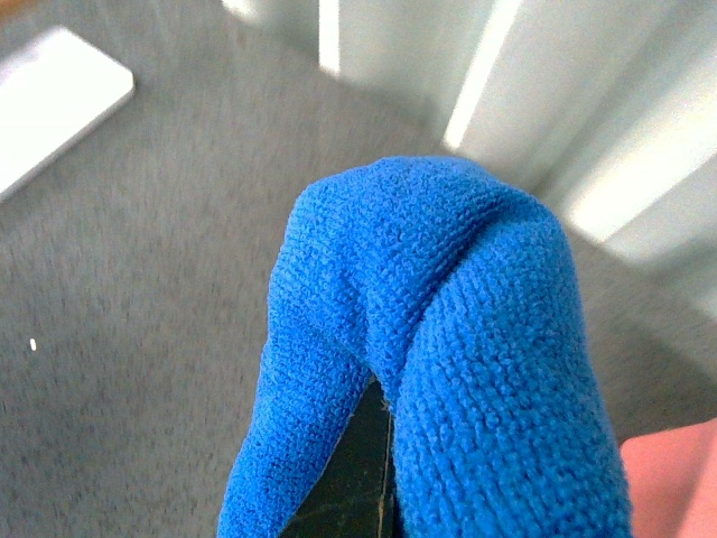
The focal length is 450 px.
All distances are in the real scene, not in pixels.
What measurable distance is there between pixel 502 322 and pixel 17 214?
445mm

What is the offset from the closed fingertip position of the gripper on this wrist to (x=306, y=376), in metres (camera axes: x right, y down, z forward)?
(-0.020, 0.000, 0.000)

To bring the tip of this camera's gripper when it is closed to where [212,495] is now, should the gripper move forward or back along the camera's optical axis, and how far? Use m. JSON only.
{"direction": "forward", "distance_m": 0.211}

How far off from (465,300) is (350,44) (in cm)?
43.3

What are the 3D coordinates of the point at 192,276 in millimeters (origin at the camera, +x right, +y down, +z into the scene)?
(-140, 2, 374)

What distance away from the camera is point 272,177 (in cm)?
41.6

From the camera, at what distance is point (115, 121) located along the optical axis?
42.9cm

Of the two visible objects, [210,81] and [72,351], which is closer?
[72,351]

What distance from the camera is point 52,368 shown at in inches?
13.26

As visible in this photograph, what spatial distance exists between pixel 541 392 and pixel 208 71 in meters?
0.494

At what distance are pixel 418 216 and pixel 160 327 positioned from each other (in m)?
0.326

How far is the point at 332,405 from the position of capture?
98 mm

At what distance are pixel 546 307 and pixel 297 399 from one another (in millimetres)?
58

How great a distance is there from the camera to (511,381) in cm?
6.3

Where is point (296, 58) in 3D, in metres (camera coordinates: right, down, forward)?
(-0.067, -0.231, 0.475)

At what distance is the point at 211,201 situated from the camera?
403mm

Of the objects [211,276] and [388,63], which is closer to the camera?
[211,276]

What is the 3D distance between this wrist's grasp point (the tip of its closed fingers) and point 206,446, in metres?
0.273

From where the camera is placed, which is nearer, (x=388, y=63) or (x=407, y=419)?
(x=407, y=419)

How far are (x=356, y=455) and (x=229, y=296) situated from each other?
321 mm

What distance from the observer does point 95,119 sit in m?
0.422

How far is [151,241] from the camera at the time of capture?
1.259ft

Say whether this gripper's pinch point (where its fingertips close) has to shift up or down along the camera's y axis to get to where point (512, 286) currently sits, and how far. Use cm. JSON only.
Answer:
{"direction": "up", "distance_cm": 2.1}

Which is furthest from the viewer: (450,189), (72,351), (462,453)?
(72,351)

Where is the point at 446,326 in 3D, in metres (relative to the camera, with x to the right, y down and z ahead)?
(0.014, 0.008, 0.070)

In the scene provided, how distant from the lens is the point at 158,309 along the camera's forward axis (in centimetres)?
36.1

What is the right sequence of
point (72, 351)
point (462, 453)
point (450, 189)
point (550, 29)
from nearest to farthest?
1. point (462, 453)
2. point (450, 189)
3. point (550, 29)
4. point (72, 351)
